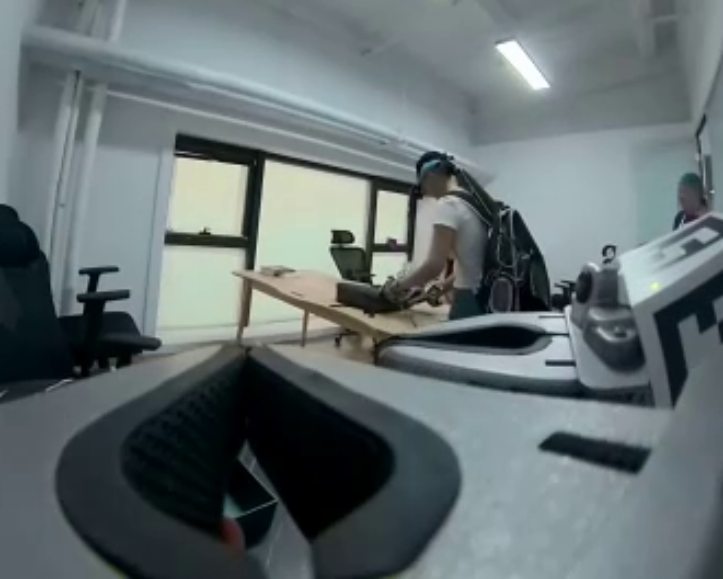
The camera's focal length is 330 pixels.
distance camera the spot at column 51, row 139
approximately 1.329 m
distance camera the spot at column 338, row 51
approximately 2.835 m
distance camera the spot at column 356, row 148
approximately 3.375 m
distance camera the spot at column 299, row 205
approximately 3.317 m
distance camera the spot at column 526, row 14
approximately 2.852 m
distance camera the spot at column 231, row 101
approximately 1.943 m
